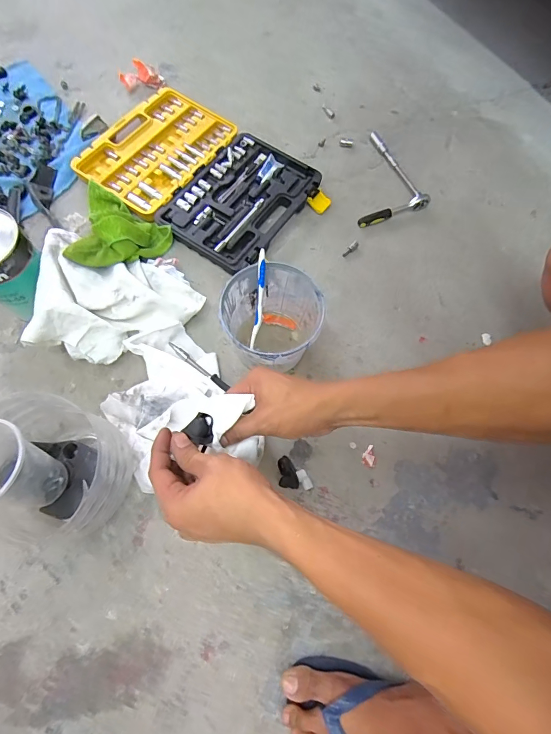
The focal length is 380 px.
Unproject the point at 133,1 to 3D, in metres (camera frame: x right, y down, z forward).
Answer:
(-0.337, -0.869, 0.903)

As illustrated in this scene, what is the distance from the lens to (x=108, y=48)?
2.808 ft

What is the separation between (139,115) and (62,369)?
1.750ft

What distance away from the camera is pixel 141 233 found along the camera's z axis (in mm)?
617

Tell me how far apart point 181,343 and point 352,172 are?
0.498 meters

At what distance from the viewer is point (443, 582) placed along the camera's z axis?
0.857 feet

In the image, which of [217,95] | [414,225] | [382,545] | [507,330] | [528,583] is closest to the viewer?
[382,545]

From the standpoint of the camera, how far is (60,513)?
0.486 m

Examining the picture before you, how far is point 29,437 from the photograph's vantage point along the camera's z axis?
0.530 m

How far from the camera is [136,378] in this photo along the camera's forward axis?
59.0 centimetres

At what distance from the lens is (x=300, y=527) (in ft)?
0.948

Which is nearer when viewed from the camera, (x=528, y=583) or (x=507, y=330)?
(x=528, y=583)

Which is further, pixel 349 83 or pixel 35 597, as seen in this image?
pixel 349 83

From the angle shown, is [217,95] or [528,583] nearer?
[528,583]

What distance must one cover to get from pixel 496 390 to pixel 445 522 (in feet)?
1.005

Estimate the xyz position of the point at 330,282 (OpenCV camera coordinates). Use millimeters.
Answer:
(97, -150, 671)

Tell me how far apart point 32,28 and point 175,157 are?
548mm

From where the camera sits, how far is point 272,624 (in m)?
0.489

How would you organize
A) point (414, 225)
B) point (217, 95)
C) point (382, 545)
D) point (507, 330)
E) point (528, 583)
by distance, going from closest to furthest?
point (382, 545) < point (528, 583) < point (507, 330) < point (414, 225) < point (217, 95)

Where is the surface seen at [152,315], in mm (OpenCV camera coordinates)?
(-190, -80, 588)

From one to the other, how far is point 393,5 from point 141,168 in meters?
0.828

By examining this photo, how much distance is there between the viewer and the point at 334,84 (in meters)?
0.838

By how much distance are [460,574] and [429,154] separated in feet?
2.678
